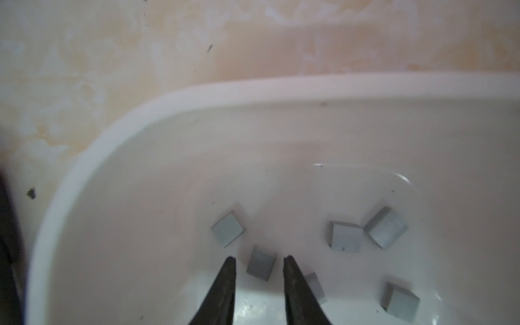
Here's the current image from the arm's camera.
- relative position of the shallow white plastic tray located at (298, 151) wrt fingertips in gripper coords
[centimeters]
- right: 2.4 centimeters, up: 4.7 centimeters, forward: 3.1 centimeters
